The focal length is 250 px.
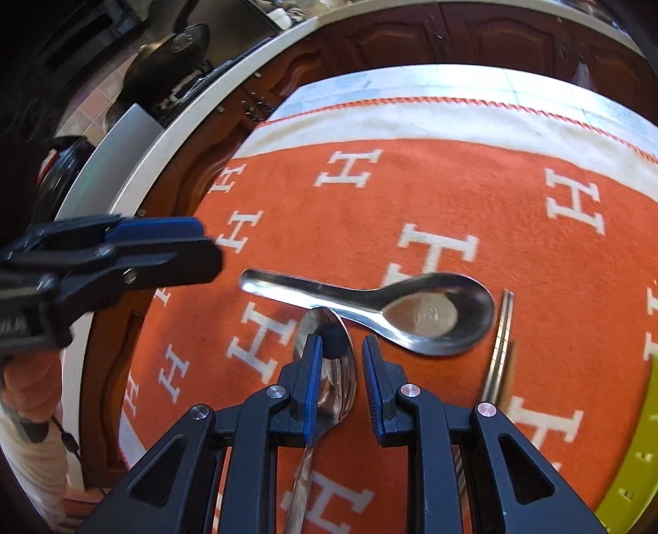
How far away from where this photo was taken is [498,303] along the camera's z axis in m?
0.109

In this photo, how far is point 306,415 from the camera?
7.2cm

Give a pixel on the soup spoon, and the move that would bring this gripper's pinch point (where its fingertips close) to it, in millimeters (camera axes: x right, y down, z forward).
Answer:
[411,311], offset (35, -21, -6)

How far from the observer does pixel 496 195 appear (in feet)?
0.427

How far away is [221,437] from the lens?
62 mm

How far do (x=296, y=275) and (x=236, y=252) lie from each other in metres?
0.076

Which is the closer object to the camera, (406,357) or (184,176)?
(406,357)

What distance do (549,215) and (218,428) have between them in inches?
7.61

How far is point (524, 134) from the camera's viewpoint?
13.5 cm

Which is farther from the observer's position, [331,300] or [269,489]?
[331,300]

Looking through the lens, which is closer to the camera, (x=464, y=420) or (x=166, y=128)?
(x=464, y=420)

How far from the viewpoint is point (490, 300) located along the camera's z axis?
4.08 inches

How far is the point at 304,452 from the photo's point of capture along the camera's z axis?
117 millimetres

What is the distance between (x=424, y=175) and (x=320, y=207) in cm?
8.0

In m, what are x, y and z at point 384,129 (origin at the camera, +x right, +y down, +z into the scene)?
(0.040, -0.138, 0.195)

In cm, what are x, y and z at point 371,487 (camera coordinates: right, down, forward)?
(1.6, 10.6, 9.7)

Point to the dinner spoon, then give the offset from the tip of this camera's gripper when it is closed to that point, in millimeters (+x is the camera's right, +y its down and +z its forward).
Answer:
[329, 365], offset (-7, 3, -14)

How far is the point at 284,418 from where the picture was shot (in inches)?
2.77

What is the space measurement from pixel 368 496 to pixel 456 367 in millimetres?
83
